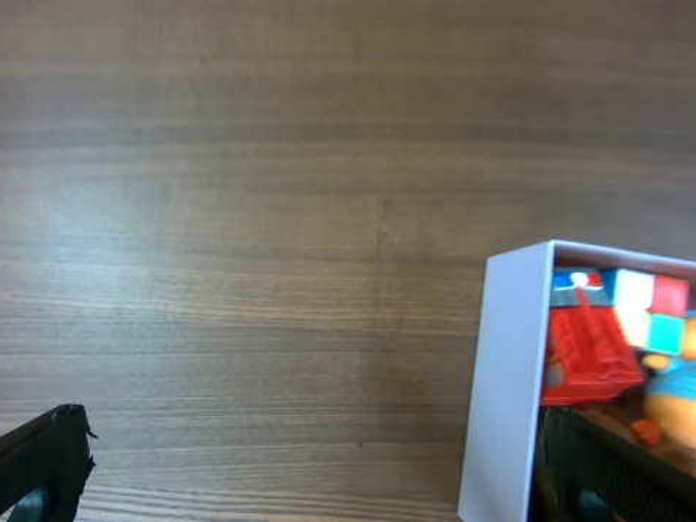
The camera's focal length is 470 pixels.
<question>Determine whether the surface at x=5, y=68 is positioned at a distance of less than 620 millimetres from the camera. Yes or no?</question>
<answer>yes</answer>
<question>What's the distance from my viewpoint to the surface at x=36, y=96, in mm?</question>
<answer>Somewhere near 346 millimetres.</answer>
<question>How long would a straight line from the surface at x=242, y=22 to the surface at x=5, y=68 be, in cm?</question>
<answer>Estimated: 18.8 centimetres.</answer>
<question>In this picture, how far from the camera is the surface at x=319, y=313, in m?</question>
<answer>Roughly 0.349 metres.</answer>
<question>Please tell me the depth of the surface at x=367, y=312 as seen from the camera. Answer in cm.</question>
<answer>The surface at x=367, y=312 sits about 35.3 centimetres away.</answer>
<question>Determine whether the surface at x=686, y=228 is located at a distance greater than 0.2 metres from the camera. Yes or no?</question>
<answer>yes</answer>
